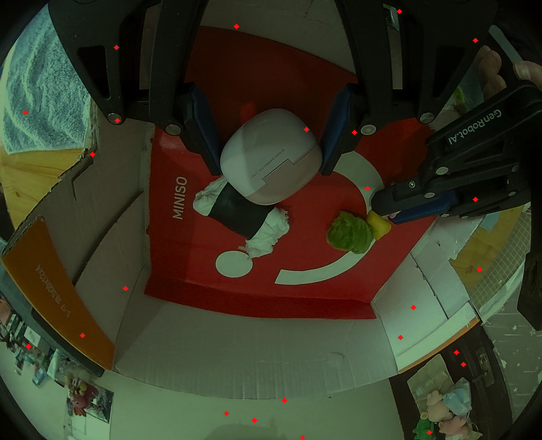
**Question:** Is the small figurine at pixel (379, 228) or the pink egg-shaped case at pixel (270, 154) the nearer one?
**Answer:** pink egg-shaped case

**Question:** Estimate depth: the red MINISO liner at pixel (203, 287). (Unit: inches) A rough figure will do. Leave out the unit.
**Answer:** 7

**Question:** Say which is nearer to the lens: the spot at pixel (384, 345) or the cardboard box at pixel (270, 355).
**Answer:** cardboard box at pixel (270, 355)

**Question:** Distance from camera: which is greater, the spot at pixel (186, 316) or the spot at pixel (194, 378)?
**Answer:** spot at pixel (186, 316)

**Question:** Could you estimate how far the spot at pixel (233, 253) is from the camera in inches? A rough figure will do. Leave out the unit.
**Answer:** 7

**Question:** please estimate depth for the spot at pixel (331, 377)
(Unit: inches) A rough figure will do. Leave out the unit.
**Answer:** 6

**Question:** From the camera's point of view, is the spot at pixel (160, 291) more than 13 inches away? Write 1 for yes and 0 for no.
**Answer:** 0

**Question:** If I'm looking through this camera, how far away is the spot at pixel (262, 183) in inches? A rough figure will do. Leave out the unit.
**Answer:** 4

